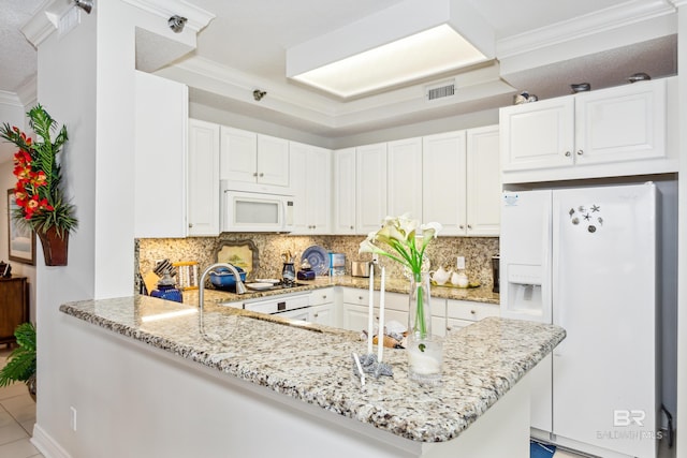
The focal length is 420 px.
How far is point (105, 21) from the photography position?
220cm

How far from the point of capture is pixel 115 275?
7.32 feet

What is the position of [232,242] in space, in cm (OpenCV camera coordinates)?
(-107, 13, 402)

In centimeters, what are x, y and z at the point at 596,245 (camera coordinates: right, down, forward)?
(157, 10, 258)

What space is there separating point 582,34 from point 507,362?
95.1 inches

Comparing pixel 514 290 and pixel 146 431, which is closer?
pixel 146 431

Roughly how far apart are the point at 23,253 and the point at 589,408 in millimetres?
6282

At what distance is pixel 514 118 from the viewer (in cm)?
301

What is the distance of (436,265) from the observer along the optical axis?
4.16m

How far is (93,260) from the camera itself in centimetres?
216

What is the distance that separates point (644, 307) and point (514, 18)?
1.91m

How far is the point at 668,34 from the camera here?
240 centimetres

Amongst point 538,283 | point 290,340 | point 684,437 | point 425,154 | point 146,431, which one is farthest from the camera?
point 425,154

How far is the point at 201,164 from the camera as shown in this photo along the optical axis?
342cm

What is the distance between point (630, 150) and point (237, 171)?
293 cm

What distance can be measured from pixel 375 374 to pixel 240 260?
3.20 m

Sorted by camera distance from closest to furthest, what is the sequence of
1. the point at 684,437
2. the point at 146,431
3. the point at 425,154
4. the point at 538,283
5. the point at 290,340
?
the point at 290,340
the point at 146,431
the point at 684,437
the point at 538,283
the point at 425,154

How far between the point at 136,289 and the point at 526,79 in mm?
3027

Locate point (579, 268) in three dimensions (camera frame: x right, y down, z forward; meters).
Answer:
(1.49, 0.25, 2.63)

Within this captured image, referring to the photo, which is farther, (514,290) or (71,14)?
(514,290)

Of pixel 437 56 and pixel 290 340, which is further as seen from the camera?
pixel 437 56

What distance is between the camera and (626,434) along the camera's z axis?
2.48 m

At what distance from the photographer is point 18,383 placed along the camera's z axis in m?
3.84
